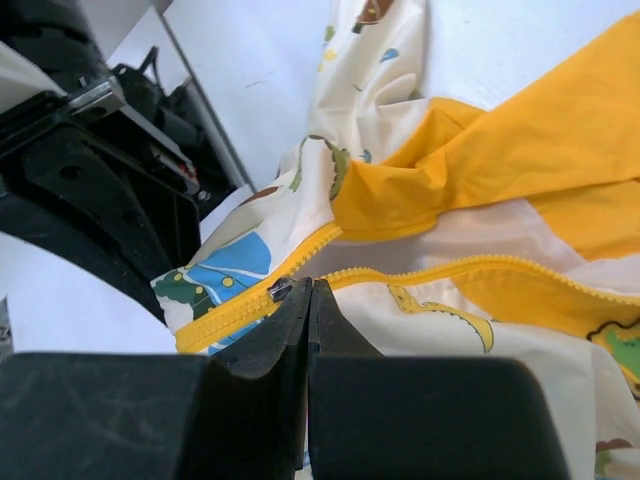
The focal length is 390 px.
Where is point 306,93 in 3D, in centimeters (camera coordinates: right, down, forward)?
(-2.5, -15.8, 43.1)

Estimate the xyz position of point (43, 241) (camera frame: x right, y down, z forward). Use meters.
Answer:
(-0.123, 0.002, 0.167)

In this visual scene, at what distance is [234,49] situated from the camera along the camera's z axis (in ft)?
1.66

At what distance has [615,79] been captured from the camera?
26.8 centimetres

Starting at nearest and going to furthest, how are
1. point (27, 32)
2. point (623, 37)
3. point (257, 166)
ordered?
point (27, 32) → point (623, 37) → point (257, 166)

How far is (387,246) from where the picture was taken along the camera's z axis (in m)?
0.35

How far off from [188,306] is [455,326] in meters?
0.13

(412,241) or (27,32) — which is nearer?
(27,32)

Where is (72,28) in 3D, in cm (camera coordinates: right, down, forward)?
(-12.7, -10.3, 19.2)

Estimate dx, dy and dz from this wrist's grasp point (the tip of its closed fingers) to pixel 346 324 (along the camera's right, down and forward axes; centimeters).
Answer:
(1.0, 0.3, -5.1)

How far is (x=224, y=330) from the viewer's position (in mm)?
174

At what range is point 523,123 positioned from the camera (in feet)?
0.94

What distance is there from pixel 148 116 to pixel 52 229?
270mm

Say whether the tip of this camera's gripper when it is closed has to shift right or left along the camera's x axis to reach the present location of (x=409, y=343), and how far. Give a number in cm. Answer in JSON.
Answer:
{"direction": "right", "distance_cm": 4.4}

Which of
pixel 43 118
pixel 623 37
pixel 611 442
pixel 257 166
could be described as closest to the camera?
pixel 43 118

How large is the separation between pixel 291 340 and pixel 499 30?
35.4cm

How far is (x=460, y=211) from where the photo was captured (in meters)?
0.32

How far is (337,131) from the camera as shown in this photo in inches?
13.94

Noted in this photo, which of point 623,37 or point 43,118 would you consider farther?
point 623,37

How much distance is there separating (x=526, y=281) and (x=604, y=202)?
0.09 meters

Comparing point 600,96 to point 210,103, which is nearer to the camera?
point 600,96

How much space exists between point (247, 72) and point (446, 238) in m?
0.33

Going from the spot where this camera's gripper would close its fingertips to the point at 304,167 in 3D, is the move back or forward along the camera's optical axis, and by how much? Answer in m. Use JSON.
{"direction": "forward", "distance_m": 0.061}

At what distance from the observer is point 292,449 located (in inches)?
2.74

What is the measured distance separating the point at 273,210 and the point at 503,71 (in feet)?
0.81

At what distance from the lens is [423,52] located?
366mm

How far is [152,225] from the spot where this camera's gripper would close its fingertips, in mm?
91
